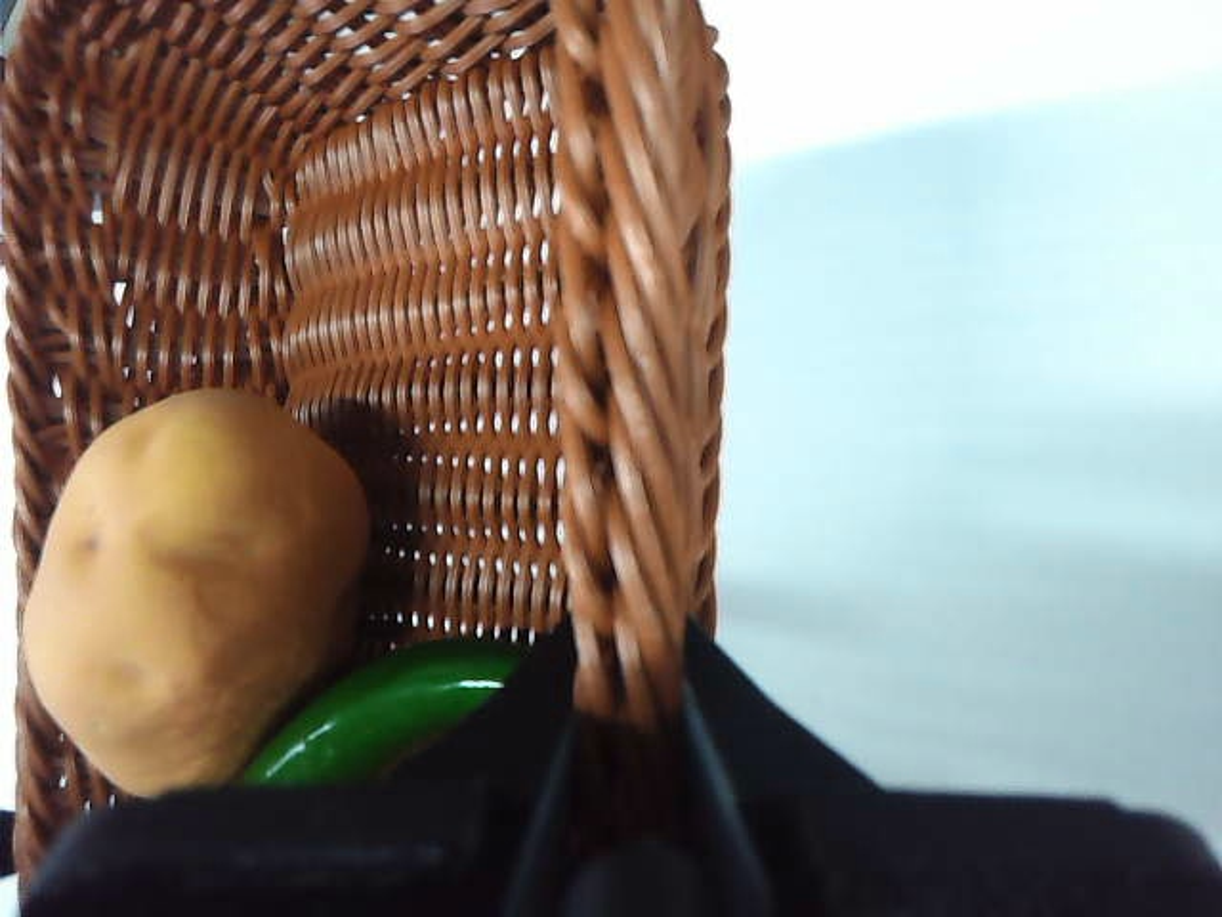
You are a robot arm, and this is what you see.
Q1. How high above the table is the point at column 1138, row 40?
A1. 0.0 centimeters

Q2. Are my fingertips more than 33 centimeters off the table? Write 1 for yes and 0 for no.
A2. 0

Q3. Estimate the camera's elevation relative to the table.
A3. 28.9 centimeters

